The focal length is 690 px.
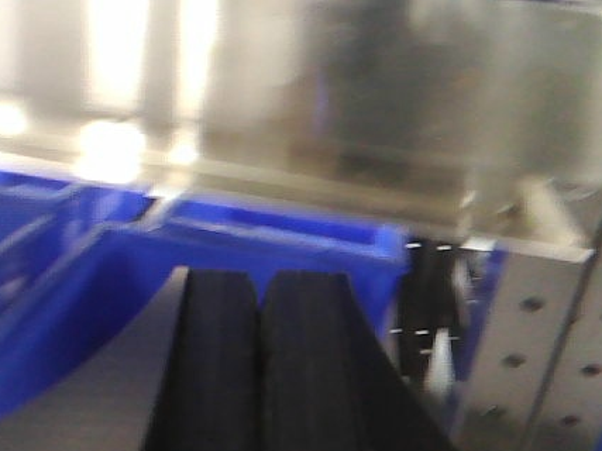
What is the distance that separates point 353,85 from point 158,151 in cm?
8.9

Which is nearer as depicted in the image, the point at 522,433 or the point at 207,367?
the point at 207,367

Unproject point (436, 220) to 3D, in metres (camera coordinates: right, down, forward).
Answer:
(0.059, -0.002, 0.311)

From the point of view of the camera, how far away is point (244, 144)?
0.970ft

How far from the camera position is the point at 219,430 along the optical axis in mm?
81

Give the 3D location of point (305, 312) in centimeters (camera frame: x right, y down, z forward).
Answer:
(0.1, 1.3, 10.5)

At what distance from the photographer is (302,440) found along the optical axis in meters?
0.08

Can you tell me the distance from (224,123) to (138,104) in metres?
0.04

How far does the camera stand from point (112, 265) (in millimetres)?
909

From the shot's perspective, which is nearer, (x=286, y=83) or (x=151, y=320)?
(x=151, y=320)

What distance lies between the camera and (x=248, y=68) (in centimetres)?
28.4

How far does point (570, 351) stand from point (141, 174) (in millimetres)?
351

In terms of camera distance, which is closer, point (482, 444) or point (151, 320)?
point (151, 320)

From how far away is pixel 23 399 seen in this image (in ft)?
2.35

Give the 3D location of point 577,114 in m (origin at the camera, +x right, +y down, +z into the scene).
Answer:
(0.112, -0.045, 0.291)

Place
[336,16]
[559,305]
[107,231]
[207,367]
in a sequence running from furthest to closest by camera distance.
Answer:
[107,231]
[559,305]
[336,16]
[207,367]

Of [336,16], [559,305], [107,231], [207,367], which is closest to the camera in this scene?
[207,367]

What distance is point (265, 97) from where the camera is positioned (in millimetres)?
288

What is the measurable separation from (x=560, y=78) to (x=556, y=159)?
0.03 m

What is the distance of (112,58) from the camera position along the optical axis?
28.4 cm

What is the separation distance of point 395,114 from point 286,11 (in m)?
0.06

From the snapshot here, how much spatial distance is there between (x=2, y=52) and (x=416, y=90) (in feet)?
0.57

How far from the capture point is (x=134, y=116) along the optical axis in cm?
29.4
